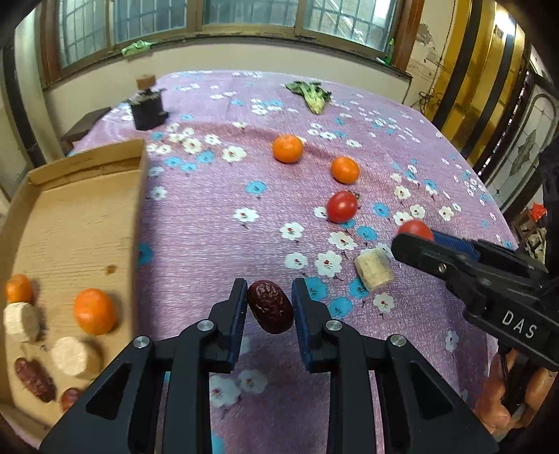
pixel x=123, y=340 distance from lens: 0.114 m
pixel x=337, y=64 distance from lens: 0.953 m
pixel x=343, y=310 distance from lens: 0.151 m
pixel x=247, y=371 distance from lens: 0.119 m
